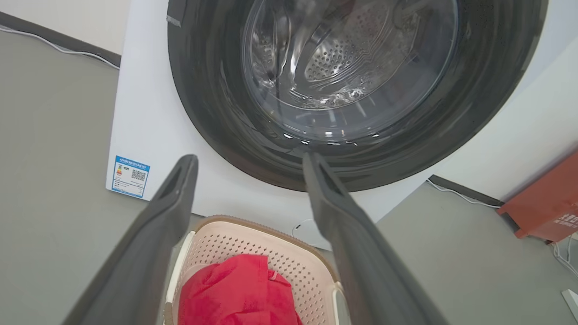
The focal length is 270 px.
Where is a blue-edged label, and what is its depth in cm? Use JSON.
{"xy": [130, 175], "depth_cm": 62.4}
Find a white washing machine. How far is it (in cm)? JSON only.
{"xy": [347, 46], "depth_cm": 44.8}
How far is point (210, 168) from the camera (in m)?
0.584
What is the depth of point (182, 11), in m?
0.371
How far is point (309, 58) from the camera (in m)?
0.462
